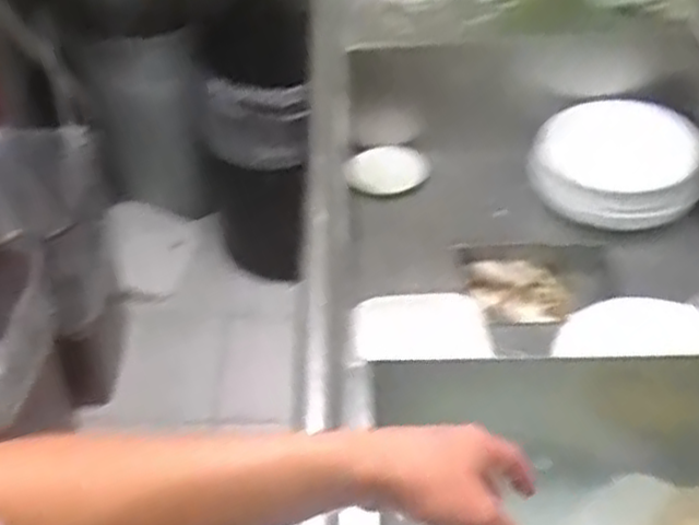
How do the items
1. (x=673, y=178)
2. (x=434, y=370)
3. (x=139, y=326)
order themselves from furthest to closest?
(x=139, y=326), (x=673, y=178), (x=434, y=370)

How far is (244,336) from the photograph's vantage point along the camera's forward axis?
2086mm

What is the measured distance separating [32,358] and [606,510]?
1.004 metres

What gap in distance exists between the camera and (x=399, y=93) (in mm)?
1414

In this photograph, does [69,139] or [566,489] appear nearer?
[566,489]

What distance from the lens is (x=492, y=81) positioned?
4.662ft

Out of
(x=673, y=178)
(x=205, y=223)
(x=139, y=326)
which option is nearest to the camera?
(x=673, y=178)

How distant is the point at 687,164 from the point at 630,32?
0.807 feet

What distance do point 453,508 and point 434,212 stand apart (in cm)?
85.8

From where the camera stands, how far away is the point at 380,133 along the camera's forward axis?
1.449 meters

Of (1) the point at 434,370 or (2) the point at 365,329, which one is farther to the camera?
(2) the point at 365,329

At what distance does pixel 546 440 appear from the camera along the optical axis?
2.785 feet

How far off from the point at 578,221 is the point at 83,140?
3.602 feet

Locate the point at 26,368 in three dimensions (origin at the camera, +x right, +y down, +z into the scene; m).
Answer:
(-0.580, 0.190, 1.434)

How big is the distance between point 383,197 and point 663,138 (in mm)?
432

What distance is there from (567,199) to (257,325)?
40.00 inches

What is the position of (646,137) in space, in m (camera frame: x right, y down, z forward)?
(0.454, -0.193, 1.291)

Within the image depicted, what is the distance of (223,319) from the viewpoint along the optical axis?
2.085 m

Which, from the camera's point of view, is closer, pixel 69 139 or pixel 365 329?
pixel 365 329

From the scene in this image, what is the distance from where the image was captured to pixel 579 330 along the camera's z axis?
1.084m

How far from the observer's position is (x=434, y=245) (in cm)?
125.7

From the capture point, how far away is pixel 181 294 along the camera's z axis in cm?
209.5

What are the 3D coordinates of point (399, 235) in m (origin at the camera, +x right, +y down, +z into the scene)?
(0.076, -0.042, 1.273)
